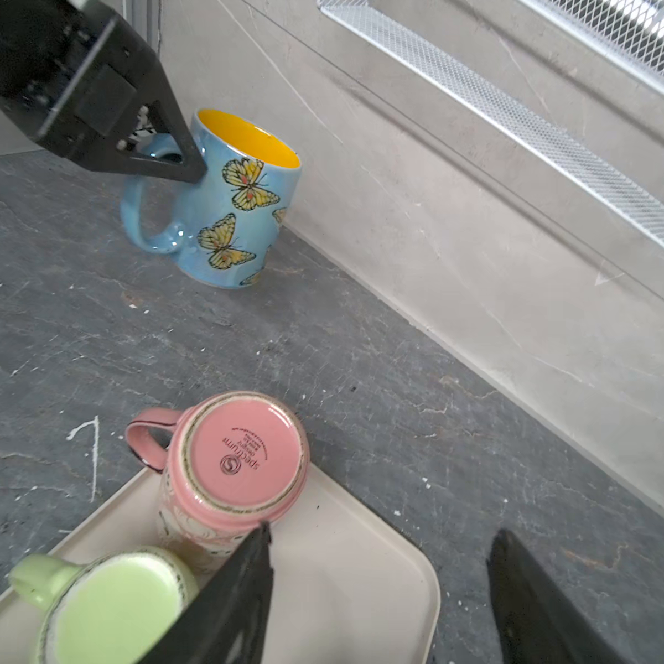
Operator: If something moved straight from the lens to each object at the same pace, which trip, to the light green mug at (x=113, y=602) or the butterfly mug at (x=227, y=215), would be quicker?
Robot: the light green mug
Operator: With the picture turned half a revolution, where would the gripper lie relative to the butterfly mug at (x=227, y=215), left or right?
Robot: left
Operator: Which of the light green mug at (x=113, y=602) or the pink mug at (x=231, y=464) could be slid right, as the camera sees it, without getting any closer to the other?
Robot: the pink mug
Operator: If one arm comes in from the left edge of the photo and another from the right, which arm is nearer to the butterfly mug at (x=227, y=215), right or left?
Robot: left
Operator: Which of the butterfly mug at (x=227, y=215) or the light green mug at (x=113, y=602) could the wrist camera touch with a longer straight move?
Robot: the butterfly mug
